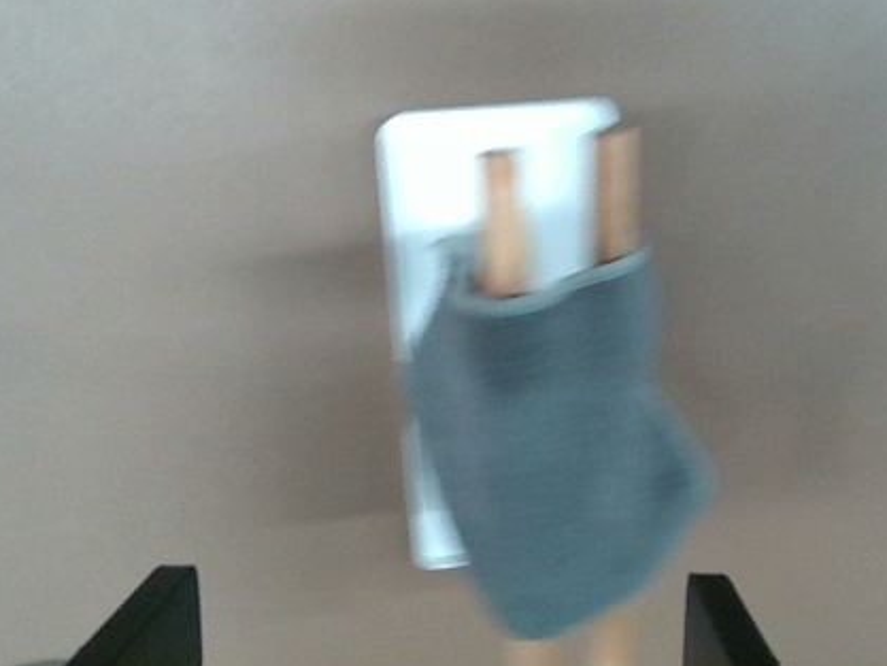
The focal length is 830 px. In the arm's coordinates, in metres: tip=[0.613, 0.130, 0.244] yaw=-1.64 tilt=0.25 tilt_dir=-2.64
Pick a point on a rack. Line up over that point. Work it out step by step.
Rack: at (417, 179)
Where the gripper would land: (406, 291)
Error right in the image ≈ 0.007 m
Error up in the image ≈ 0.054 m
Image right, in the arm's axes = (cos(yaw), sin(yaw)) = (cos(-1.64), sin(-1.64)) = (-0.069, -0.998)
Image up, in the arm's axes = (-sin(yaw), cos(yaw)) = (0.998, -0.069)
Move = error right × image right + error up × image up = 0.007 × (-0.069, -0.998) + 0.054 × (0.998, -0.069) = (0.053, -0.011) m
Goal = tip + move = (0.613, 0.130) + (0.053, -0.011) = (0.666, 0.119) m
Distance to move = √(0.053² + (-0.011)²) = 0.054 m
Lined up before the move (within 0.02 m)? 0.054 ≥ 0.02, so no
